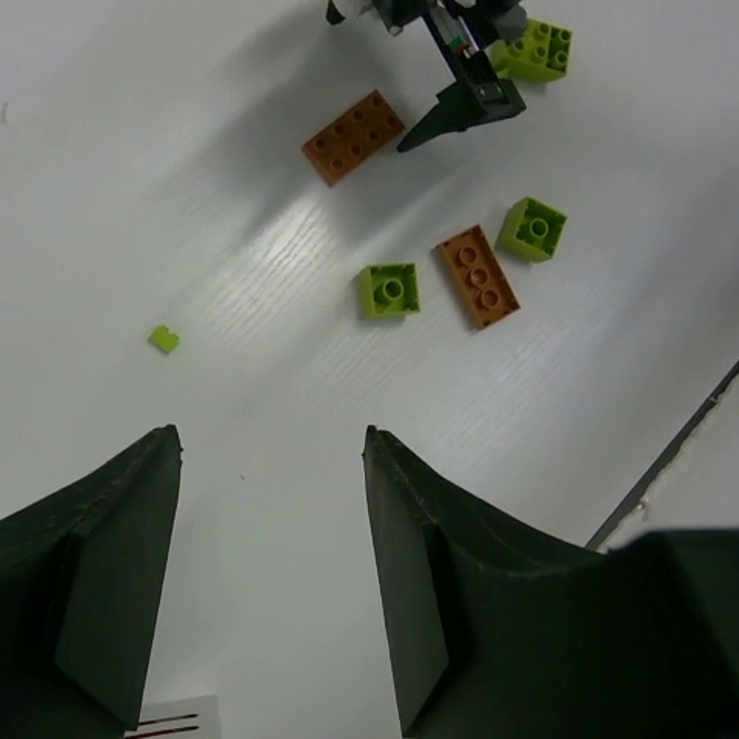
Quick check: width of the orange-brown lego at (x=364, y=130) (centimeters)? 2.9
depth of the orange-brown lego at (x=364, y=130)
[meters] 0.390
